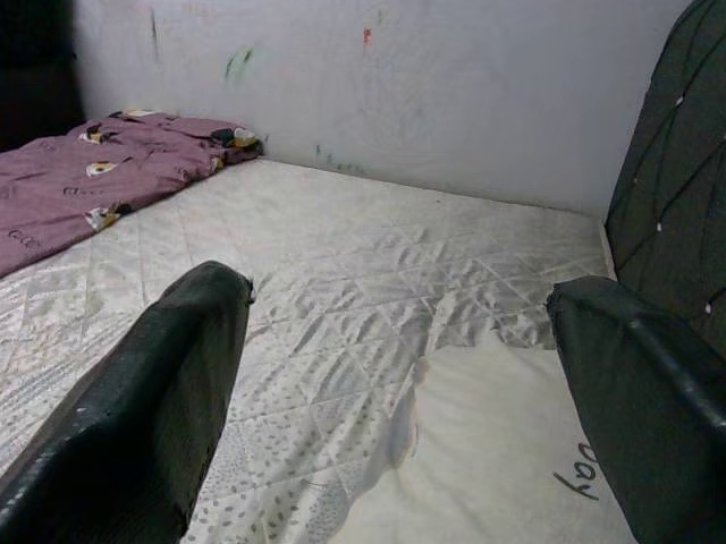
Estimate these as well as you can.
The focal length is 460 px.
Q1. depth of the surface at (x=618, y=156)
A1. roughly 1.10 meters

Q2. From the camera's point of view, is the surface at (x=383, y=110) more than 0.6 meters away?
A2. yes

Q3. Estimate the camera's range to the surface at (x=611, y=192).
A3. roughly 1.14 meters

